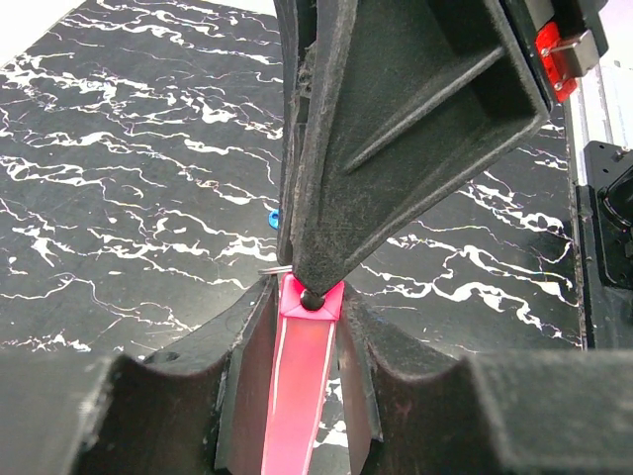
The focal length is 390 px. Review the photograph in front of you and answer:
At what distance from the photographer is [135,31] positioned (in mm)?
548

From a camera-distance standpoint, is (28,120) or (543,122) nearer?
(543,122)

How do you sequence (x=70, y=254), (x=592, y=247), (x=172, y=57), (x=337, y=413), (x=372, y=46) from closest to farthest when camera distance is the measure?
(x=372, y=46) → (x=337, y=413) → (x=70, y=254) → (x=592, y=247) → (x=172, y=57)

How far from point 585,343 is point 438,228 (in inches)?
6.33

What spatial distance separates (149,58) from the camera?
0.515 m

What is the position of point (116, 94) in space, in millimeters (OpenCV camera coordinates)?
(-238, -179, 474)

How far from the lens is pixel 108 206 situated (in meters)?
0.384

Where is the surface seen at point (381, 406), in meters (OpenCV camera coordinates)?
(0.012, 0.027, 0.062)

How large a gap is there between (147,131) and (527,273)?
43.0 centimetres

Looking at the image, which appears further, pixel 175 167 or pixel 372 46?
pixel 175 167

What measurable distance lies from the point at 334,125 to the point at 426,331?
275 millimetres

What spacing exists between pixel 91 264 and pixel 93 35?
14.87 inches

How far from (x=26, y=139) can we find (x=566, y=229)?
0.592 m

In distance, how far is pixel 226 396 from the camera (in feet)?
0.215

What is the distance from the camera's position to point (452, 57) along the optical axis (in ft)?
0.337

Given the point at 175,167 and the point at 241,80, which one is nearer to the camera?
the point at 175,167

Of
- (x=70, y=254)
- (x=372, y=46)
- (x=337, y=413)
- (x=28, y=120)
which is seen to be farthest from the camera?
(x=28, y=120)

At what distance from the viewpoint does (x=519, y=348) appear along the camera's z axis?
0.328m

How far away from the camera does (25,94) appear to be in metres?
0.465

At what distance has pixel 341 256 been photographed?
10.8cm

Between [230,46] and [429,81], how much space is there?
0.512 metres

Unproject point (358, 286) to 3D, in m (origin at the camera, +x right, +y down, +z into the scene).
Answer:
(0.044, 0.042, 0.351)

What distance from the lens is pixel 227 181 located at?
0.408 m
